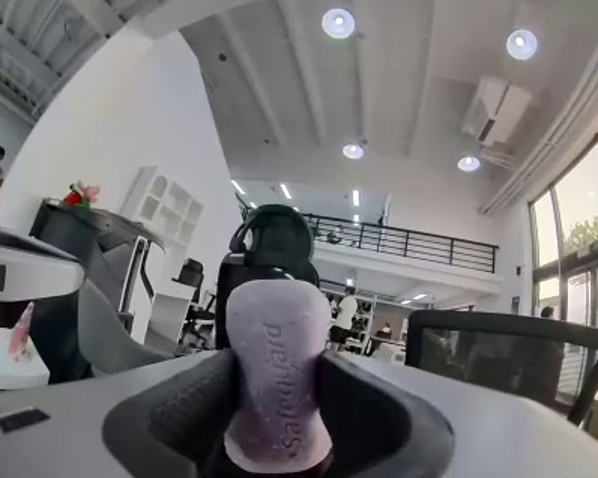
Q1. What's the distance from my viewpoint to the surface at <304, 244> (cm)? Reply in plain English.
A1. The depth of the surface at <304, 244> is 57.6 centimeters.

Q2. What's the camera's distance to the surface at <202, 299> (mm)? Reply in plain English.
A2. The surface at <202, 299> is at a depth of 3247 millimeters.

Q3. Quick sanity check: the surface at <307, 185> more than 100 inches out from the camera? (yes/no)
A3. yes

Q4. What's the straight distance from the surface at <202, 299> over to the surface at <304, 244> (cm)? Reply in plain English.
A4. distance from the surface at <202, 299> to the surface at <304, 244> is roughly 320.1 centimeters

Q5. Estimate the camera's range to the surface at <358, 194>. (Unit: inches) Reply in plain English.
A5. The surface at <358, 194> sits 241.6 inches from the camera.

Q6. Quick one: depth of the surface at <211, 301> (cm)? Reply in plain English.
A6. The surface at <211, 301> has a depth from the camera of 326.5 centimeters.

